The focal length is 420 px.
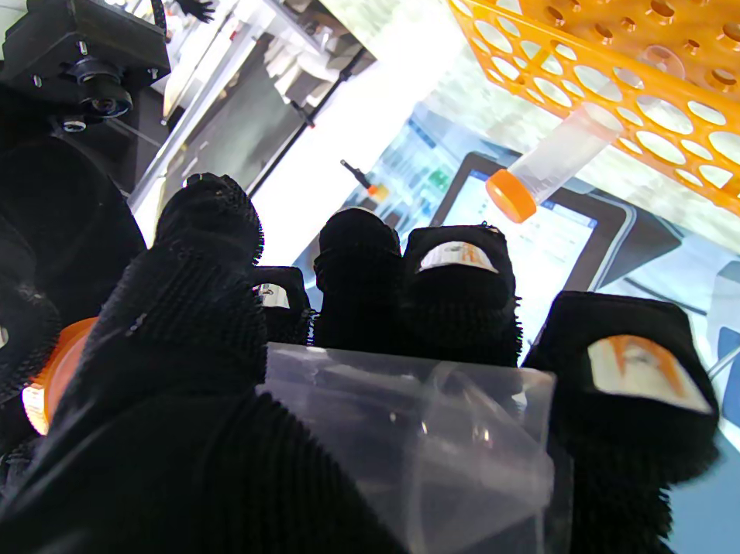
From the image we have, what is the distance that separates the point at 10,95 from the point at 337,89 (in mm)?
1414

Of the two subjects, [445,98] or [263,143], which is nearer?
[445,98]

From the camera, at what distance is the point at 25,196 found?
0.163 metres

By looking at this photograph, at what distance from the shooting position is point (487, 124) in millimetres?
725

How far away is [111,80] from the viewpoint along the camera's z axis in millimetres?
148

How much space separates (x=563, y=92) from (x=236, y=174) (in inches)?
62.21

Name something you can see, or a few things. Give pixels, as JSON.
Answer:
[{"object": "clear test tube", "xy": [569, 154]}]

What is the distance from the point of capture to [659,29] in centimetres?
23.0

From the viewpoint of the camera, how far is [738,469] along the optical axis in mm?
464

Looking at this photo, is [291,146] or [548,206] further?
[291,146]

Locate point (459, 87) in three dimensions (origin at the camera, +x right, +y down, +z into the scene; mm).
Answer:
(137, -293, 657)

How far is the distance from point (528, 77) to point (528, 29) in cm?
5.8

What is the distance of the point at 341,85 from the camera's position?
143.8cm

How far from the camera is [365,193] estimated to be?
109.4 centimetres

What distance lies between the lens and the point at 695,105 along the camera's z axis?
183 millimetres

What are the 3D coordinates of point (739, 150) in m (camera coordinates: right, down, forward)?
(0.164, -0.056, 0.190)

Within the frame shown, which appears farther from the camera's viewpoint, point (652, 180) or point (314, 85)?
point (314, 85)

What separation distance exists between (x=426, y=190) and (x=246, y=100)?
1650 millimetres
